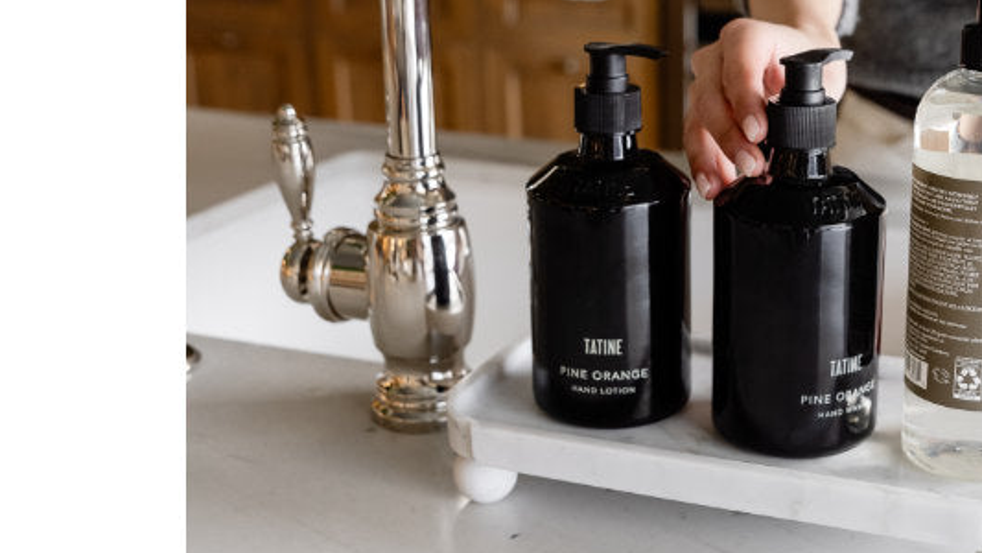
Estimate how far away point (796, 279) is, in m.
0.615
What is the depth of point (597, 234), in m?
0.655
